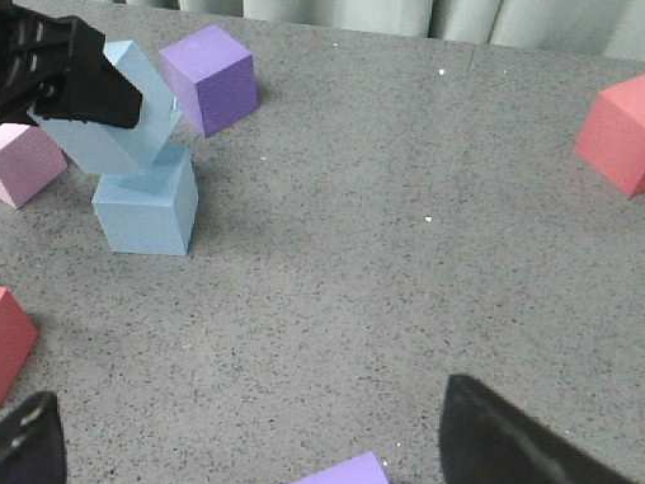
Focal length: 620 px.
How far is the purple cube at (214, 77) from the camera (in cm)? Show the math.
Real size ≈ 8.4 cm
Edges: (191, 34), (237, 120)
Apparent size = √((237 − 191)² + (120 − 34)²) = 98 px
Depth = focal length × real size ÷ apparent size = 620 × 8.4 ÷ 98 = 53.1 cm
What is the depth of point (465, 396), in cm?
10.4
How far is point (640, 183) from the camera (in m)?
0.47
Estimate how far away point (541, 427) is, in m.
0.09
